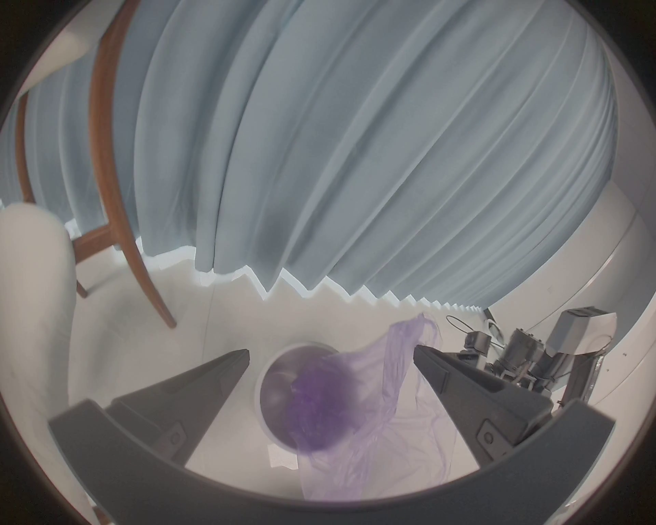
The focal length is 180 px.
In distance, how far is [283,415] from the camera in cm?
40.6

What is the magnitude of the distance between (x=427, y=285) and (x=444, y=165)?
791 mm

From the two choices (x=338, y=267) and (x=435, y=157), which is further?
(x=338, y=267)

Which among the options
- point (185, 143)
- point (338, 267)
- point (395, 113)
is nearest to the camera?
point (185, 143)

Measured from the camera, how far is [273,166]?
38.7cm

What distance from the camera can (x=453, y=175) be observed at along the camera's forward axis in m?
0.440

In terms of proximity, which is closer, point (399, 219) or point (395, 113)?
point (395, 113)

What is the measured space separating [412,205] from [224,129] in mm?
563

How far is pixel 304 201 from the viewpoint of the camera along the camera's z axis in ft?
1.295

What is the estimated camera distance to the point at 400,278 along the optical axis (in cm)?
80.2

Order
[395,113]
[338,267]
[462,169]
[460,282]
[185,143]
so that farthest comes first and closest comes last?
[460,282] > [338,267] > [462,169] > [395,113] > [185,143]

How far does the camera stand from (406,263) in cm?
76.2

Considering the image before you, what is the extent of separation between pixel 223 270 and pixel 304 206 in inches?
14.91

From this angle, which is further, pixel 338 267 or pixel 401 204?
pixel 338 267

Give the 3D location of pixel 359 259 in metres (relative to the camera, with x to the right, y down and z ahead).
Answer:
(0.134, -0.020, 0.724)

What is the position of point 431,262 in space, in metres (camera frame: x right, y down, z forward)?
(0.538, -0.008, 0.832)

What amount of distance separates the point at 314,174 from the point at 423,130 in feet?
0.962

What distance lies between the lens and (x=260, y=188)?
1.343ft

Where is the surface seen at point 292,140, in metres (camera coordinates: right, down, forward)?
(-0.084, -0.298, 0.368)

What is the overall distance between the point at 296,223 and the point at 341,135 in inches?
8.81

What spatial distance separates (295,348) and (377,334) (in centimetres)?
57.5

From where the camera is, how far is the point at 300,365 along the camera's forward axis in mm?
447

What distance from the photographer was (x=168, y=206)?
1.227ft
